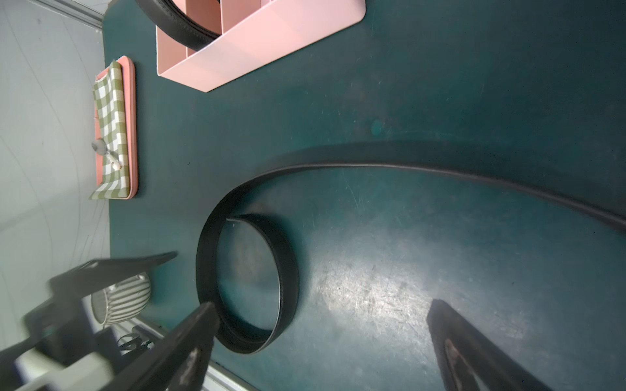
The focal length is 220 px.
- end effector tip to the loose belt at pixel <288, 270> distance: 7 inches
